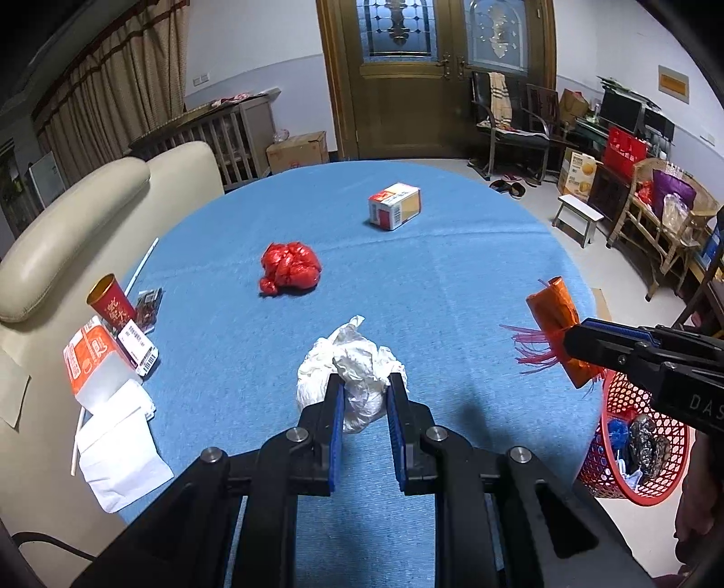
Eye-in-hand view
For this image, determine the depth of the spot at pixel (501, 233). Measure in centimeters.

The camera is 40.0 cm from the spot at pixel (501, 233).

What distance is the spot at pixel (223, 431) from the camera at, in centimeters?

Maybe 23.1 cm.

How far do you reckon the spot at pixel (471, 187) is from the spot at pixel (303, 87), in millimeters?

I get 2267 mm.

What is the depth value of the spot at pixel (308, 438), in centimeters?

Roughly 7.9 cm from the viewpoint.

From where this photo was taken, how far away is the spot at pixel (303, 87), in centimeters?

Roughly 182.4 cm.

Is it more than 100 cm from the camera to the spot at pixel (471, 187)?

no

